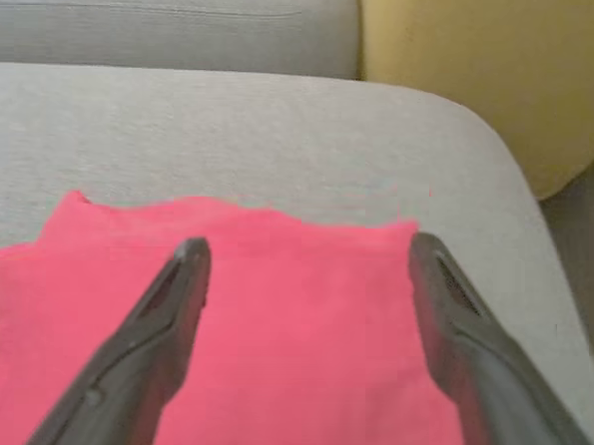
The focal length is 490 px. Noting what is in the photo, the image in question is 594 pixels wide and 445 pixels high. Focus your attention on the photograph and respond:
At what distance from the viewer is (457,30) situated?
430 mm

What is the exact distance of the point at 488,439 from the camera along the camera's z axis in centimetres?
6.6

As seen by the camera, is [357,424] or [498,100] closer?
[357,424]

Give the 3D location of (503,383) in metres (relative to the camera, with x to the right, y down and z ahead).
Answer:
(0.029, 0.023, 0.069)

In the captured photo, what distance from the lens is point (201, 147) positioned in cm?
34.1

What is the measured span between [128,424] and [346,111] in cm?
33.8

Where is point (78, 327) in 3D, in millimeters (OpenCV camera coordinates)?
(-102, 49, 232)

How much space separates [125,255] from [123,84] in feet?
0.60

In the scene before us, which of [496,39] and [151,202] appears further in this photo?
[496,39]

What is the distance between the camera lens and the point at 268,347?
0.23m

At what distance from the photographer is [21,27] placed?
0.46 meters

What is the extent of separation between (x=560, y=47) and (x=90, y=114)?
399mm

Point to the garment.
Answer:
[302,373]

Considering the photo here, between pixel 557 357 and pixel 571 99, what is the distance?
1.039 feet

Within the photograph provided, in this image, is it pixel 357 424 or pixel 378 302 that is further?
pixel 378 302

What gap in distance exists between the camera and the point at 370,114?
37.9 centimetres

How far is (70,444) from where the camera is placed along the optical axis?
0.06 m

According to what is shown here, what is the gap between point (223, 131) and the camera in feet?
1.17
